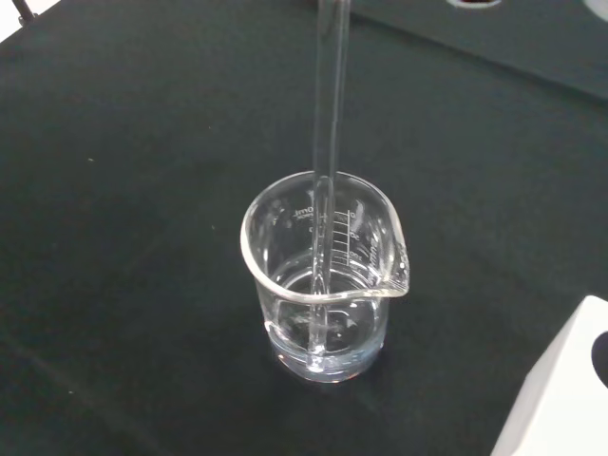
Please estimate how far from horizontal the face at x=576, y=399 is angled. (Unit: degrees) 5
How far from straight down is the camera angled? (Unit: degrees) 36
